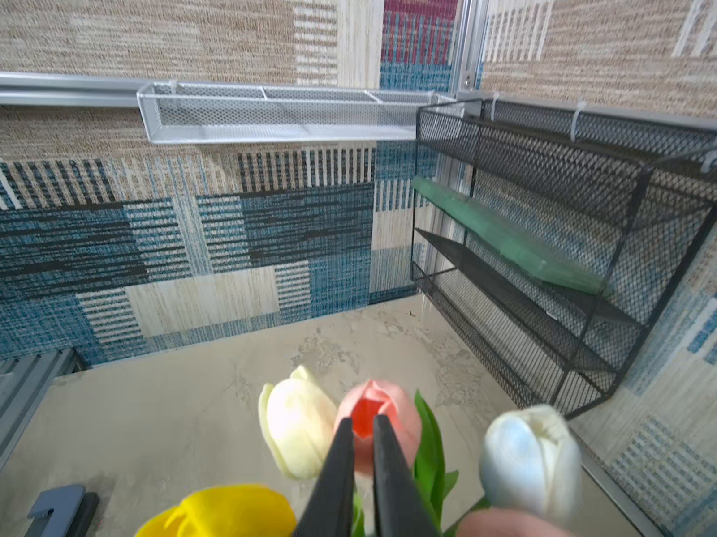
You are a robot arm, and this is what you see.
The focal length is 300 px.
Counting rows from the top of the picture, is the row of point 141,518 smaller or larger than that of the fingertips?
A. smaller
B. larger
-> B.
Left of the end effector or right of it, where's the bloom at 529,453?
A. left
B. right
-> B.
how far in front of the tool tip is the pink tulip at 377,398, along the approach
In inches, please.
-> 0.5 in
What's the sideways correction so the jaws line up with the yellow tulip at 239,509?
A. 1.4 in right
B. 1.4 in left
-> B.
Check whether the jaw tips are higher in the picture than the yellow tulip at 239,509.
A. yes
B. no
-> A.
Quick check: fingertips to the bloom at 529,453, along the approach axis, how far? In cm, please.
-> 0.8 cm
